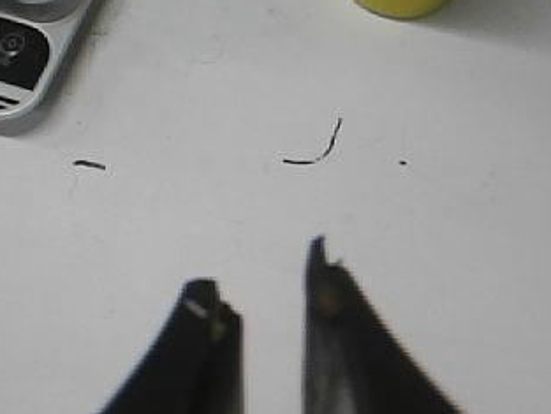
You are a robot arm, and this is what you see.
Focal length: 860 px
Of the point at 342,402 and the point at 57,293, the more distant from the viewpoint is the point at 57,293.
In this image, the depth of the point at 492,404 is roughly fifteen inches.
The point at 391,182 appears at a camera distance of sixteen inches.
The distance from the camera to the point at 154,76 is seventeen inches.
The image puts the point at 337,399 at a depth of three inches.
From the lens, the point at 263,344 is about fifteen inches away.
